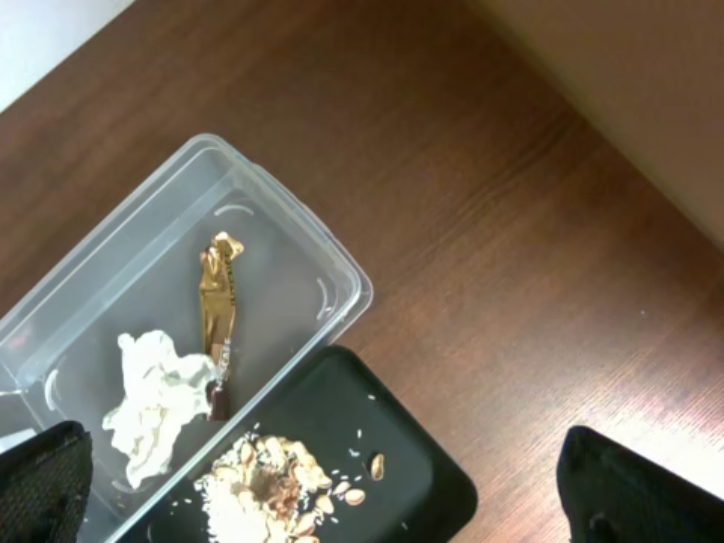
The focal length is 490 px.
- How far off is the surface at column 493, row 165 from whoever took this picture? (in cm)
- about 50.0 cm
- Which has more distance from the camera: the surface at column 160, row 346 or the surface at column 573, row 186?
- the surface at column 573, row 186
- how far away is the surface at column 644, row 367 from the camera in this shot
(in cm)
- about 47.2 cm
- Give me the range from the camera to the surface at column 567, row 41. (in cm)
- about 46.5 cm
- Give me the range from the camera to the surface at column 478, row 255. (in cm)
- about 48.6 cm
- What is the Euclidean distance between the surface at column 478, row 255 and the surface at column 644, row 367? (in cm)
- about 18.1 cm
- Camera-to-surface at column 276, row 148 range? (in cm)
- about 50.0 cm
